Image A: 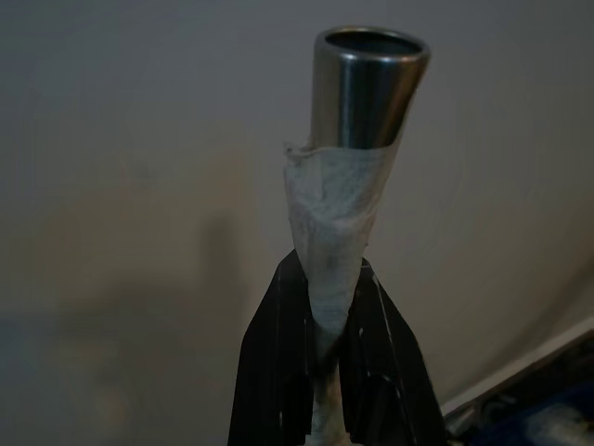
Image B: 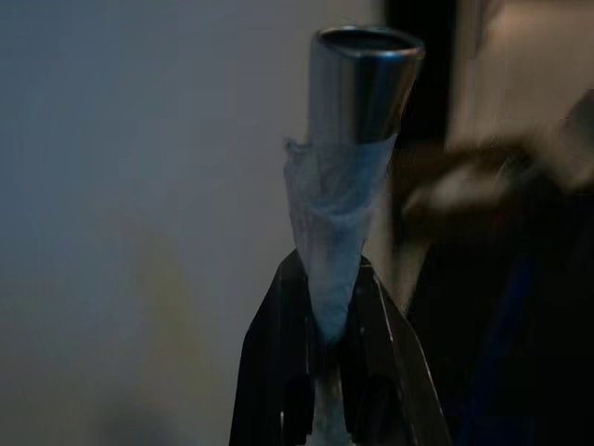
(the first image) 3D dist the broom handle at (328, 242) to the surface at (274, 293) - 19 mm
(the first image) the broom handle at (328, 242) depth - 66 mm
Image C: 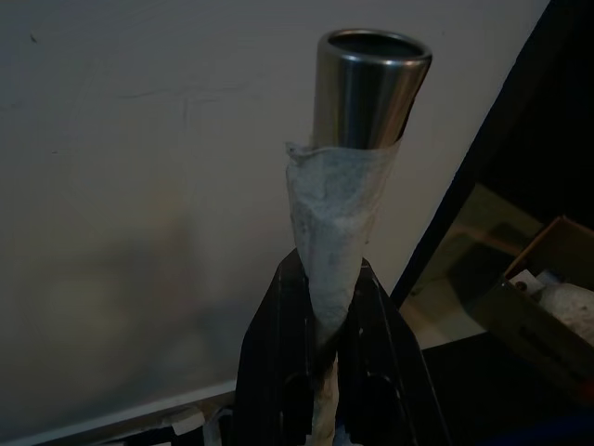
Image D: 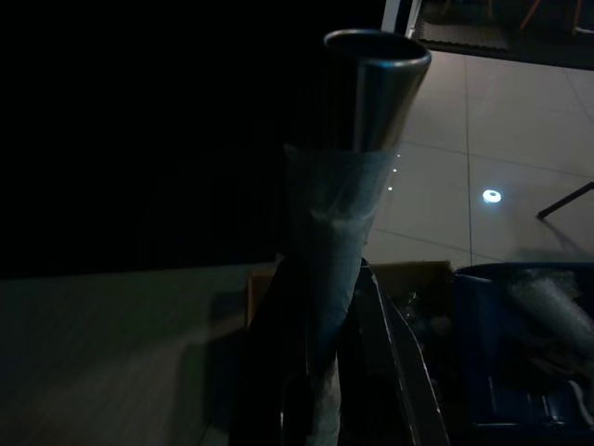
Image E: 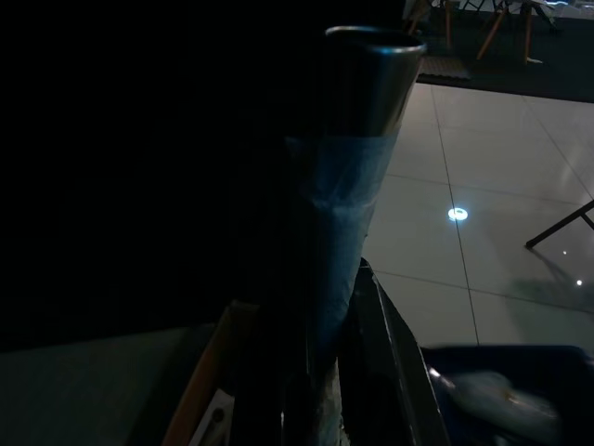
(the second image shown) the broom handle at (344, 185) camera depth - 62 mm
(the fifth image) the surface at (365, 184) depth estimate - 63 mm
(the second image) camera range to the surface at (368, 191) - 64 mm
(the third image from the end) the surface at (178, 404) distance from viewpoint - 637 mm
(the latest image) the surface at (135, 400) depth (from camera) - 785 mm
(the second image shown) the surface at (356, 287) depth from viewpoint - 76 mm
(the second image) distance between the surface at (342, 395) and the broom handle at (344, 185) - 47 mm
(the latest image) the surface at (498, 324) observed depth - 952 mm
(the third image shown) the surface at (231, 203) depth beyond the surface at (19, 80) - 116 mm
